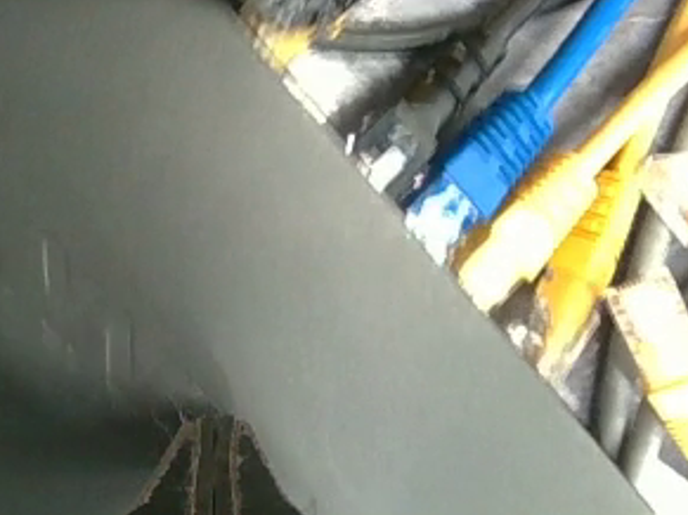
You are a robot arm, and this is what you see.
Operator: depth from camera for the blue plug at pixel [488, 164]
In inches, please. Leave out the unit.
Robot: 6.6
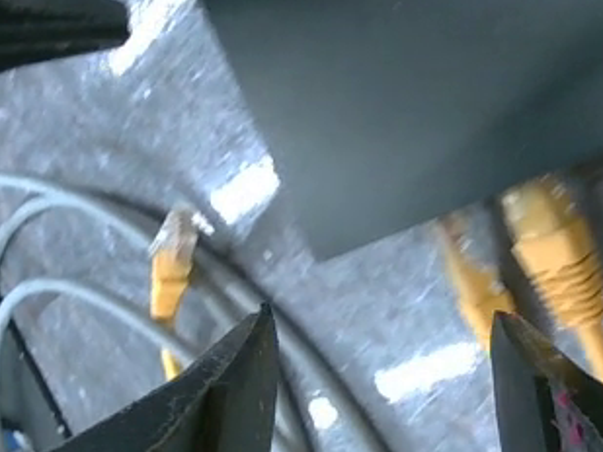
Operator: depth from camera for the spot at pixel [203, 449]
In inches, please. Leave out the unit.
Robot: 3.6
